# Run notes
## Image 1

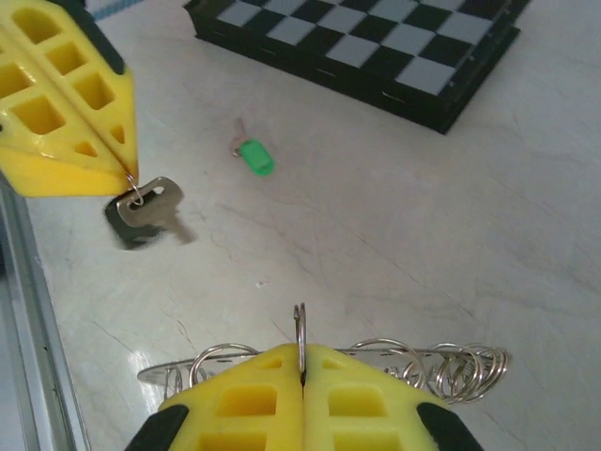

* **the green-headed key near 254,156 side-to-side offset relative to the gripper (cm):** 4.4 to the left
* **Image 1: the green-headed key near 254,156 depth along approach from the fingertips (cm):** 28.9
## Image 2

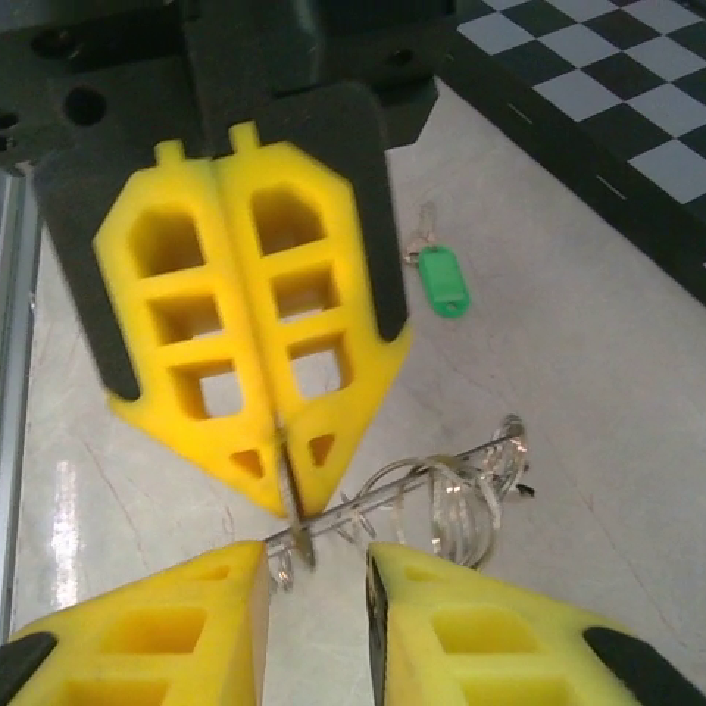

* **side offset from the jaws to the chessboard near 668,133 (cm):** 20.9 to the right
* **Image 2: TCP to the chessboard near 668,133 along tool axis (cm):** 29.4
